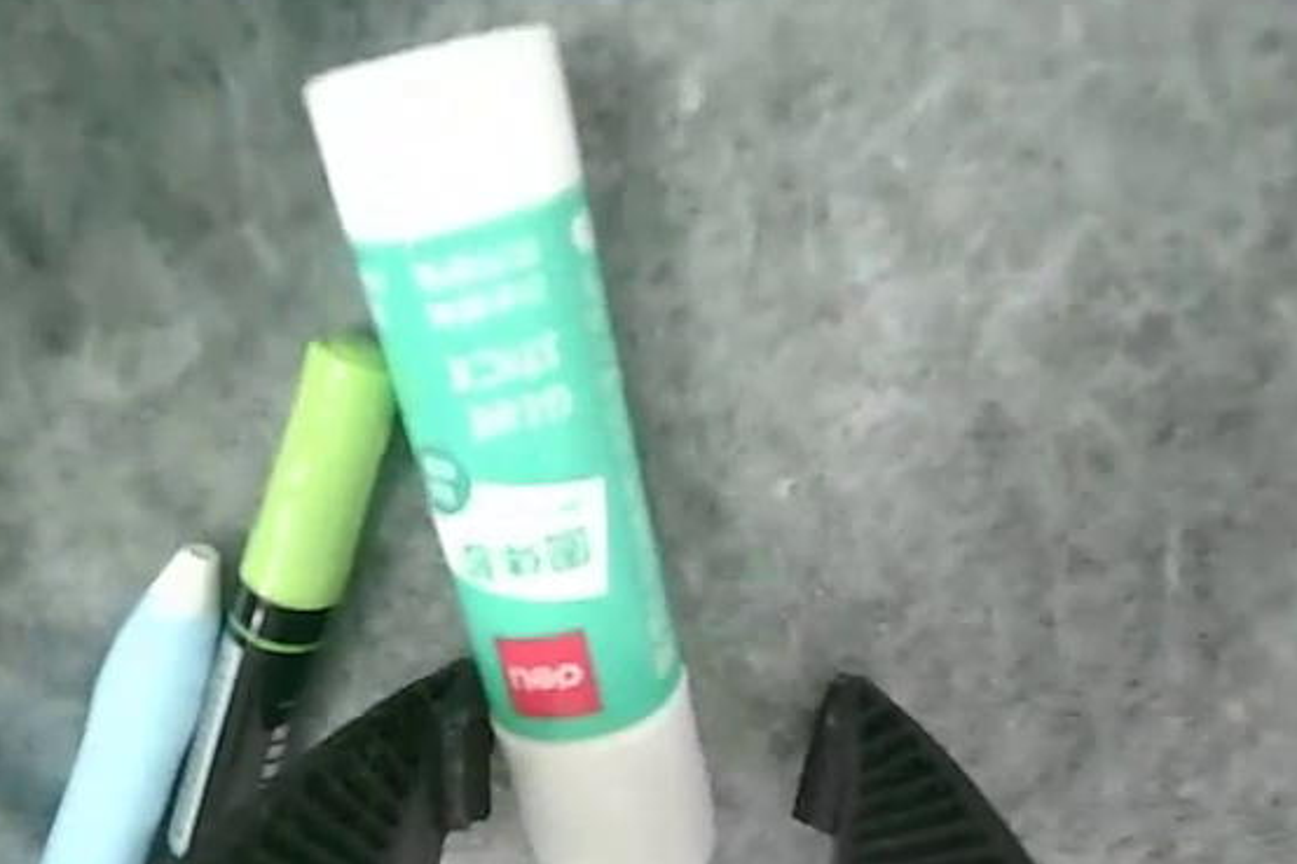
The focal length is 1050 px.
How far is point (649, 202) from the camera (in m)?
0.097
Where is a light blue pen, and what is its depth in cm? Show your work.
Pixel: (120, 743)
Edges: (78, 751), (174, 781)
Size in pixels = sqrt((174 - 78)^2 + (781 - 751)^2) = 101 px
True size: about 1.0 cm
Distance = focal length * true size / size in pixels = 1050 * 1.0 / 101 = 10.4 cm
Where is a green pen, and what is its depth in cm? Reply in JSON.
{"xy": [298, 556], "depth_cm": 10.0}
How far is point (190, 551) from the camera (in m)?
0.106
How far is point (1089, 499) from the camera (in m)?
0.111
